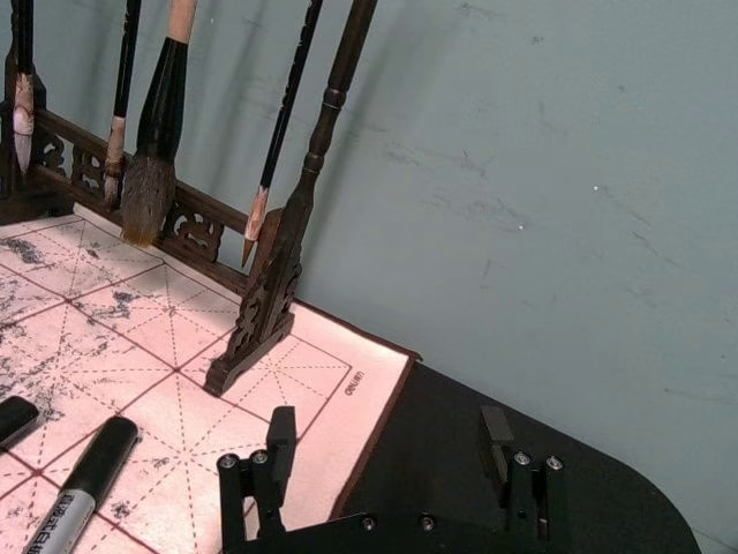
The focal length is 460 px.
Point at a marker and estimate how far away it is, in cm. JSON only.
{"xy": [88, 484], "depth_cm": 21.5}
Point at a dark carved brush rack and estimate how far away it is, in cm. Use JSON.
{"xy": [196, 224], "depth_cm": 33.3}
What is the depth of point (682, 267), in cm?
35.0
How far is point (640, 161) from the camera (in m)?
0.336
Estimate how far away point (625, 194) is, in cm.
34.5
